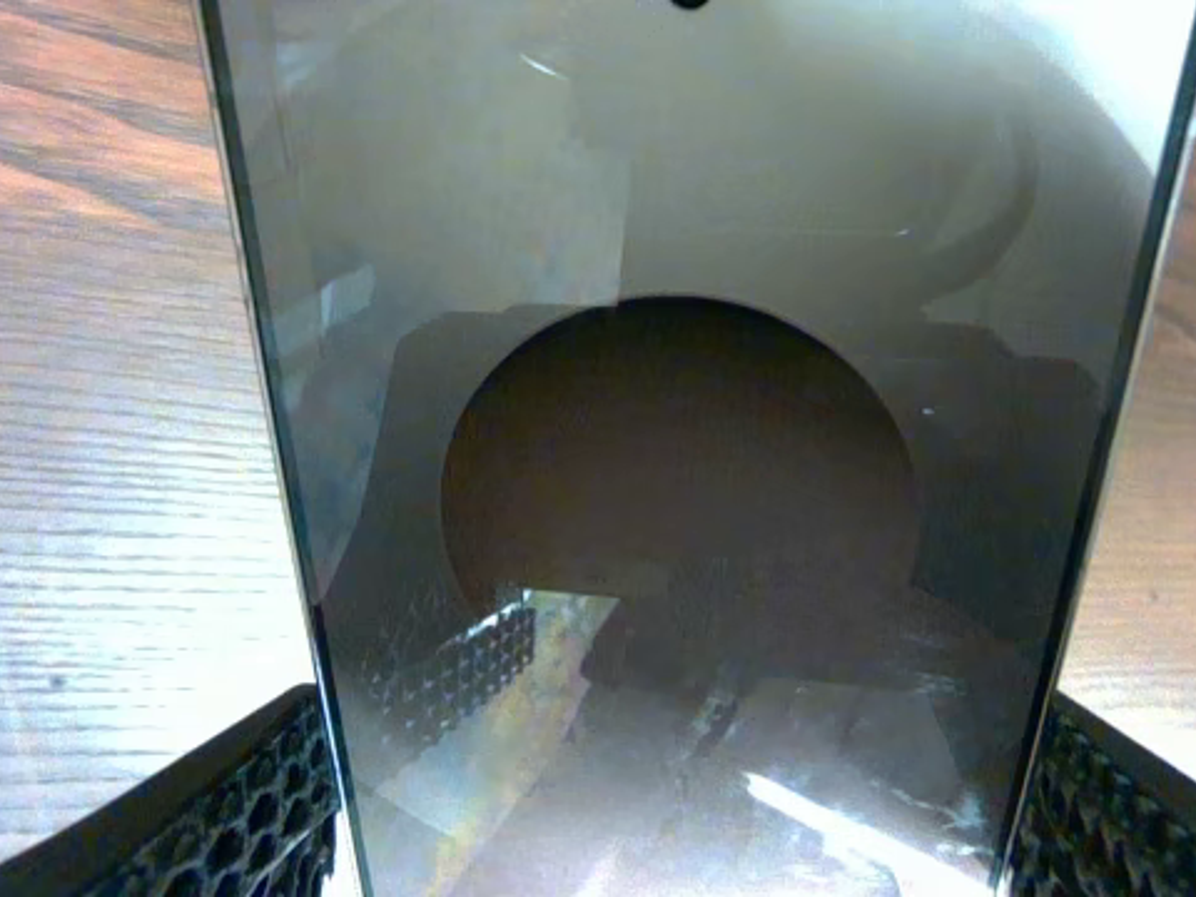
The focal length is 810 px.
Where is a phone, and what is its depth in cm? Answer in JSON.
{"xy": [701, 260], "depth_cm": 7.7}
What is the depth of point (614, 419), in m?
0.083
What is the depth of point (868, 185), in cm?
7.5
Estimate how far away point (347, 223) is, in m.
0.077
